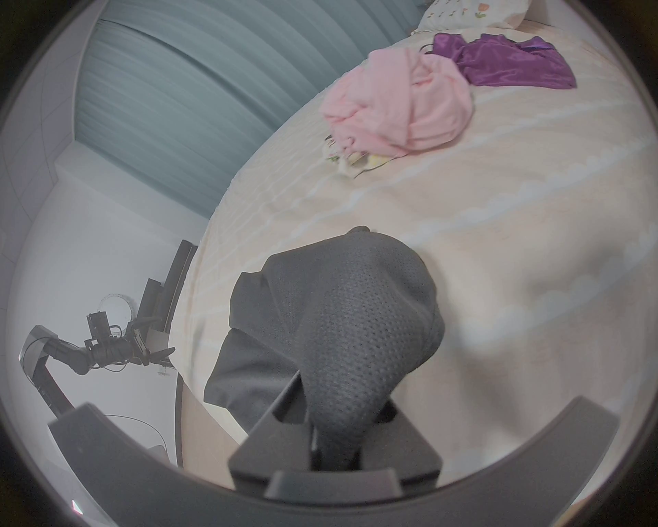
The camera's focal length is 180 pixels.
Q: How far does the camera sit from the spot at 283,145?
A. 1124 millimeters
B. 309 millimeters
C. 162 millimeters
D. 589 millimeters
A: D
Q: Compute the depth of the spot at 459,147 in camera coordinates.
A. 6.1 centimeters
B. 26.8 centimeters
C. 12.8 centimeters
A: C
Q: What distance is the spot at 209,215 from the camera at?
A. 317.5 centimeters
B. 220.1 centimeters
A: B
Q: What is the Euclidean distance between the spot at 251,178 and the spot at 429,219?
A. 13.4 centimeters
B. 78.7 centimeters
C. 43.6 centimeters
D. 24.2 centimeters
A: B
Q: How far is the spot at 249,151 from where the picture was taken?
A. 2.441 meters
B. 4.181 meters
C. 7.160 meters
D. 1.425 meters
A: D
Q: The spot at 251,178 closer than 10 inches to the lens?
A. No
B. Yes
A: A
